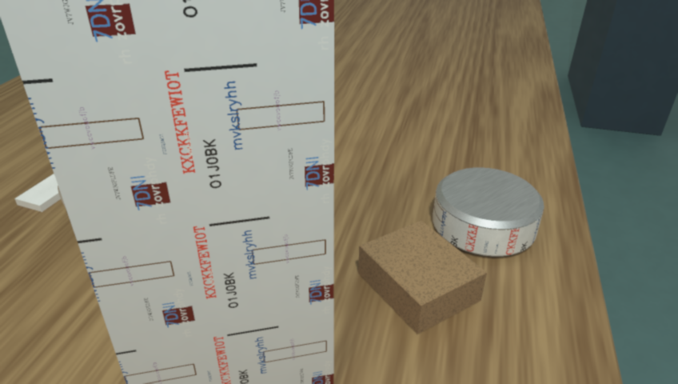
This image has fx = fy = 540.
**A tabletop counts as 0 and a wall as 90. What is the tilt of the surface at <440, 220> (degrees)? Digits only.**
90

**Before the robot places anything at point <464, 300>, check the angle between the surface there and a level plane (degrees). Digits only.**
90

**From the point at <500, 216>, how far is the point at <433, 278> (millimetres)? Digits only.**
85

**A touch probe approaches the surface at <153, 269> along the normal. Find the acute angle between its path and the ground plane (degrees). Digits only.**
0

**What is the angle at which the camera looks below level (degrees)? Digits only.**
34

